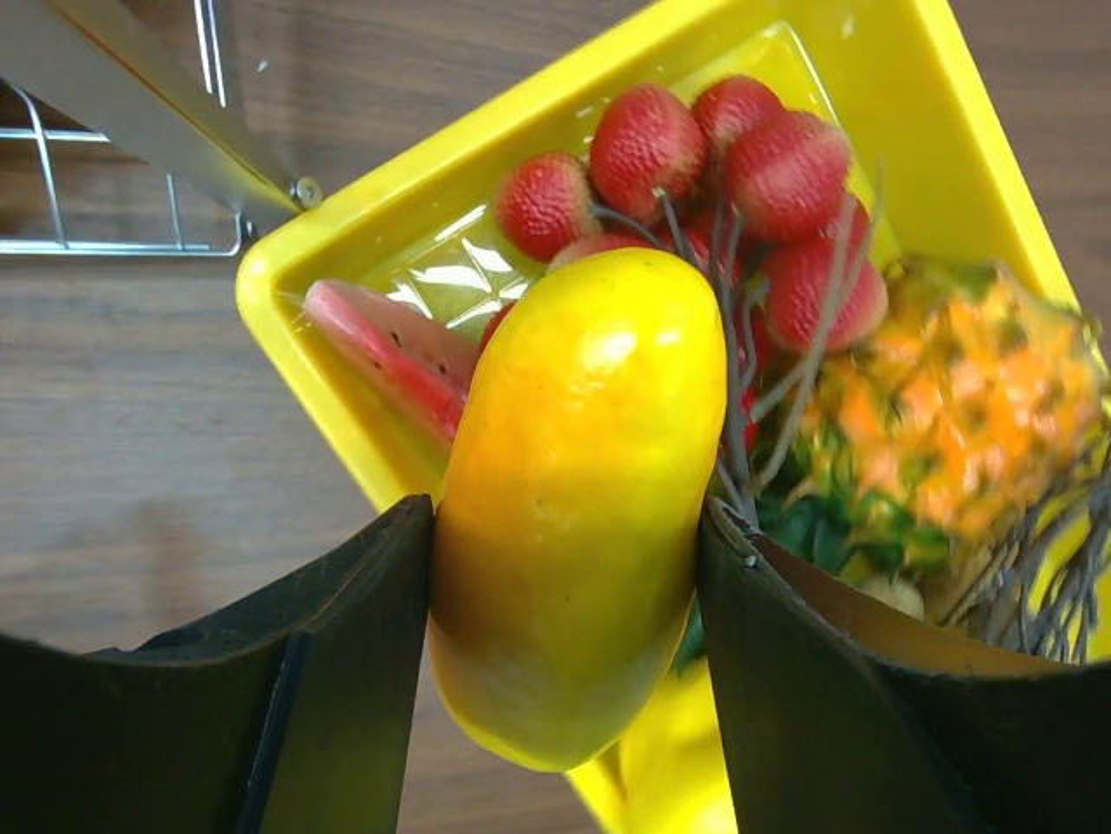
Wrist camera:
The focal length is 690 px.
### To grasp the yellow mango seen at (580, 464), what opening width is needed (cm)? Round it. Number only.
5

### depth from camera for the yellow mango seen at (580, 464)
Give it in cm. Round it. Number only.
11

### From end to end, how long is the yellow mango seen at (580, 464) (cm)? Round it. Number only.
11

